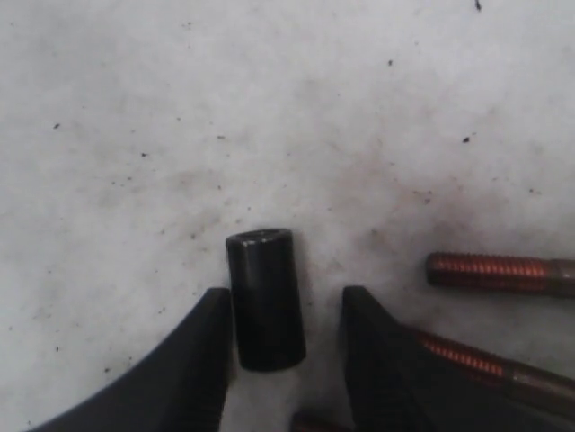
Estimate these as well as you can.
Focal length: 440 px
For the black sleeve seen at <264, 300> and the surface at <111, 217>, which is farther from the camera?
Answer: surface at <111, 217>
I want to know how far the surface at <562, 202> is from the camera. (in centimeters) Leave out the unit.
Answer: 11.3
Tell me if the surface at <345, 308> is nearer to the camera than 7 centimeters. Reply YES or NO.
Answer: NO
By how much does the camera's distance to the surface at <525, 130> exceed its distance to the surface at <171, 382>? (in centimeters) Leave out the unit.
Answer: 4.0
Determine whether the surface at <486, 299> is located at a distance greater than 23 centimeters from the camera. Reply YES or NO.
Answer: NO
